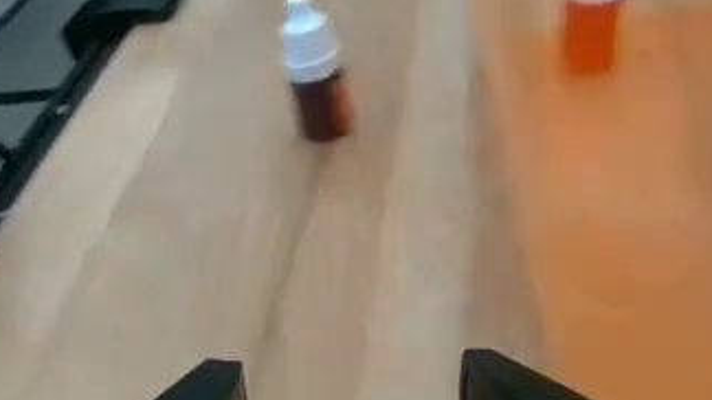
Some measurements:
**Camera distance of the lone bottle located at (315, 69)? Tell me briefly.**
Maybe 22.7 centimetres.

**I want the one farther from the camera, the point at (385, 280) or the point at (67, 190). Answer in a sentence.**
That would be the point at (67, 190).

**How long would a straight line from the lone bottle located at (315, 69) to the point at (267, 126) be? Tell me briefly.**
Around 3.8 centimetres.

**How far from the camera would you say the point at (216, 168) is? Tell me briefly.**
24.2 centimetres from the camera.

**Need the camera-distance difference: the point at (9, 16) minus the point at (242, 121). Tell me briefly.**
Close to 205.4 centimetres.

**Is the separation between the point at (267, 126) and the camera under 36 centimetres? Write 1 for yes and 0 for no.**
1

